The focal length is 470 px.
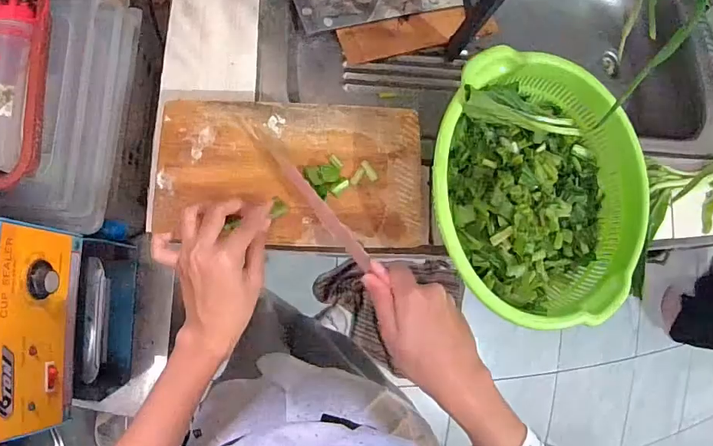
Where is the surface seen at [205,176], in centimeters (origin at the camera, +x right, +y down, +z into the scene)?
(-13.6, -4.2, 41.1)

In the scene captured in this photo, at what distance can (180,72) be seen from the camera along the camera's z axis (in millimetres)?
475

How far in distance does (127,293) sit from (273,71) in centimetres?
35.8

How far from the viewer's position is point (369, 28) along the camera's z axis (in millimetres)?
518

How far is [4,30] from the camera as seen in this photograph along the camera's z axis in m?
0.356

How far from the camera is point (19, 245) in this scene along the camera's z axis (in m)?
0.332

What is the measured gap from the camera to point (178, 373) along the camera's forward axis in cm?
35.9

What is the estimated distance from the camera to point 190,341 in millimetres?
364

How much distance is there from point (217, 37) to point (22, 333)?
0.379 m

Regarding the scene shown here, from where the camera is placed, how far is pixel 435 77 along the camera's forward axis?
549mm

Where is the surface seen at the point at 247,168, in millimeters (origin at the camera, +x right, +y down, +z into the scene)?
(-99, -49, 419)

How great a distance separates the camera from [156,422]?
0.347m

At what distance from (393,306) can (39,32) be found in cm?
43.3

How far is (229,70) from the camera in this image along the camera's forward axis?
1.597 ft

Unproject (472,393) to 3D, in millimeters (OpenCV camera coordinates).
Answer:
(93, 129, 338)

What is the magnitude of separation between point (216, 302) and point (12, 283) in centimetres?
17.8
